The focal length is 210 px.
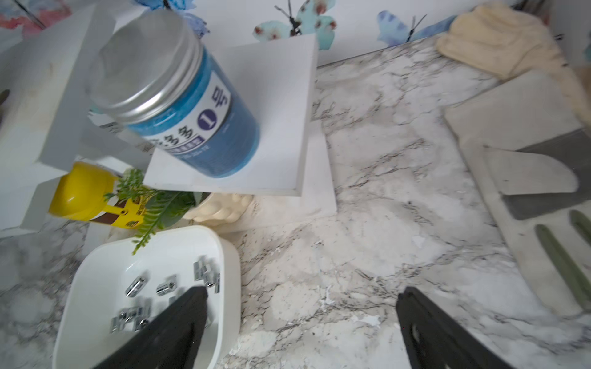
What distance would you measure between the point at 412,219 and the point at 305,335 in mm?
194

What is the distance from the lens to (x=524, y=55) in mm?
289

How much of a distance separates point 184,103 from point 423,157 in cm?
30.3

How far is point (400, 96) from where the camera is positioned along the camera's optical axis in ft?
1.091

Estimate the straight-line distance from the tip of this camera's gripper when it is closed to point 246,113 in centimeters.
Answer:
12.0

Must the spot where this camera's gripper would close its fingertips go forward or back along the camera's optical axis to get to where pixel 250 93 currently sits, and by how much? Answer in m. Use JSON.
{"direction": "forward", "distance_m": 0.097}

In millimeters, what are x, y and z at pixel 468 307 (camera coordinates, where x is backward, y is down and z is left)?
(-228, 128, -190)

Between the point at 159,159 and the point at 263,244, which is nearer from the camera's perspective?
the point at 159,159

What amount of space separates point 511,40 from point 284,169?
396 millimetres

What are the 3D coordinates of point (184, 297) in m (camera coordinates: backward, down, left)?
(-0.086, 0.044, 0.046)

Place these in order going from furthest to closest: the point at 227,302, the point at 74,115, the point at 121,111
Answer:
the point at 227,302 > the point at 74,115 > the point at 121,111

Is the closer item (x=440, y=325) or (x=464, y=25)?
(x=440, y=325)

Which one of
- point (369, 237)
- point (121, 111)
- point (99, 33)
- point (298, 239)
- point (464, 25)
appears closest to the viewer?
point (121, 111)

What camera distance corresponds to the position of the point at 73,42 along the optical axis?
0.519 ft

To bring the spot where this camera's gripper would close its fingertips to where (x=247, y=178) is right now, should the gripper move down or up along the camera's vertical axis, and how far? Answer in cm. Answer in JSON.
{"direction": "up", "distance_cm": 5.4}

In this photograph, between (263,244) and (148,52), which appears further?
(263,244)

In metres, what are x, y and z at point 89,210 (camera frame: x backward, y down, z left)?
(-0.276, 0.034, 0.276)

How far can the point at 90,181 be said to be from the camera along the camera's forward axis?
0.273 meters

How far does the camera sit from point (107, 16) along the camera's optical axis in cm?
17.8

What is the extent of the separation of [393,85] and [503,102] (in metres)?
0.142

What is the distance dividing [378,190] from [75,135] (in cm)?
31.0

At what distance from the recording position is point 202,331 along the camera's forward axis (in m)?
0.099

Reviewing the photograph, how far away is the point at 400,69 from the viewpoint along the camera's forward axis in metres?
0.348

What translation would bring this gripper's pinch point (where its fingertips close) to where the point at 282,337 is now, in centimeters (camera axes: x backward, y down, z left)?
(-16.7, 13.1, 1.8)

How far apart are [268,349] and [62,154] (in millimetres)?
274

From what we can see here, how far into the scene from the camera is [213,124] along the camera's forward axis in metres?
0.125

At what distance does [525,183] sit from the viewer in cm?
24.3
